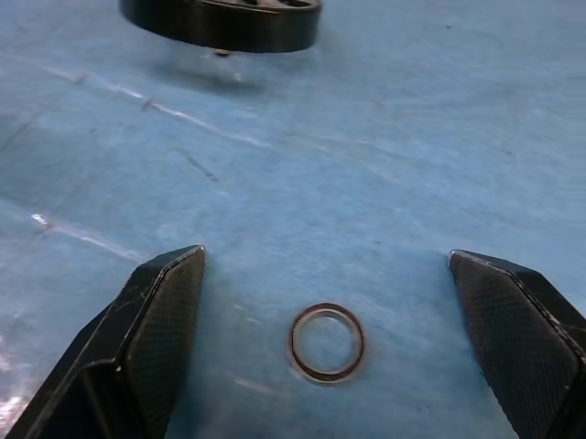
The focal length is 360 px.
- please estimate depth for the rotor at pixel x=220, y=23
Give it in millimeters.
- Roughly 129 mm.
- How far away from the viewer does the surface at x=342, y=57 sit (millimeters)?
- About 171 mm from the camera.
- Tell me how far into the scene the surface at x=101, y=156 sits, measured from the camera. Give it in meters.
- That's 0.129 m.
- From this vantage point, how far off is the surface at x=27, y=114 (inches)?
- Somewhere near 5.5 in.
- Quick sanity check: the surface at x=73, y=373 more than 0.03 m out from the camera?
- Yes.
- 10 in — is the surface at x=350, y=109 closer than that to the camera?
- Yes.
